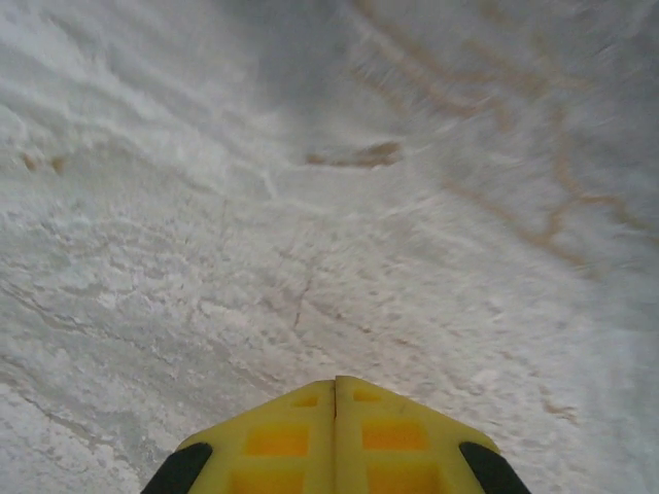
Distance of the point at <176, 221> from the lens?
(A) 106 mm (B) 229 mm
A
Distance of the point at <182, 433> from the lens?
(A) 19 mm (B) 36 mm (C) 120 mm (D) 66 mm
C
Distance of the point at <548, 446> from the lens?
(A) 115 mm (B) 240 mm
A
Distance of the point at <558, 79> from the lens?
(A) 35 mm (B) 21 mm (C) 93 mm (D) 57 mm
C
